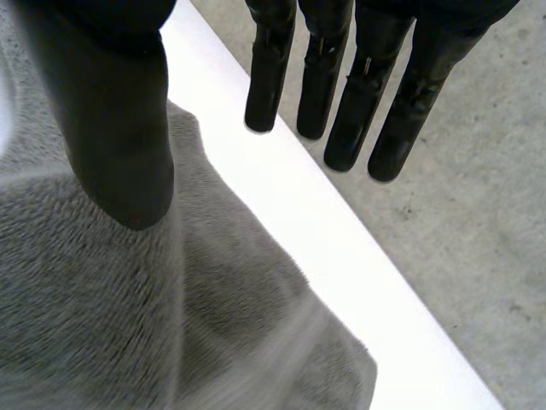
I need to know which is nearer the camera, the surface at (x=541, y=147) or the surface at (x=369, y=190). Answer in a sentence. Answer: The nearer one is the surface at (x=541, y=147).
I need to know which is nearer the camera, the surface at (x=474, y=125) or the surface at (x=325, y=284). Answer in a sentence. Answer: The nearer one is the surface at (x=325, y=284).
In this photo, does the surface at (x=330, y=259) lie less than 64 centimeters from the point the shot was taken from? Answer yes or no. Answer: Yes.
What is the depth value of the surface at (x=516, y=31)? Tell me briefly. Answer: 46.6 centimeters.
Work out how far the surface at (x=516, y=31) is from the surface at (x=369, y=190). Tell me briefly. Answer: 30.5 centimeters
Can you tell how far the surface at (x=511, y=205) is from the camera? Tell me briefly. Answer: 48.0 centimeters.
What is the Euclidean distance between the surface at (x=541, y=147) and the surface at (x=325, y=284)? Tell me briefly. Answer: Straight line: 35.4 centimeters.
